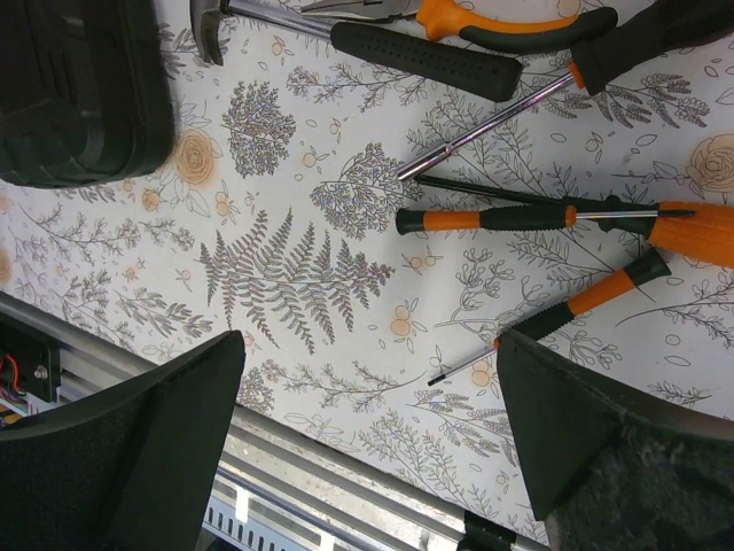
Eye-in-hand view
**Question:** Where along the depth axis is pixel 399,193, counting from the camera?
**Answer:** Around 10.5 inches.

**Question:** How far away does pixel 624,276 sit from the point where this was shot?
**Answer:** It's 8.6 inches away.

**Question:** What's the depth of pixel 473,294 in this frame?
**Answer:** 10.3 inches, roughly.

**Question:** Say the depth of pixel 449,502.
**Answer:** 11.8 inches, roughly.

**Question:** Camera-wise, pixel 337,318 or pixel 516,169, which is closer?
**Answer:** Pixel 516,169 is in front.

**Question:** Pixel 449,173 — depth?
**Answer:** The camera is 10.0 inches from pixel 449,173.

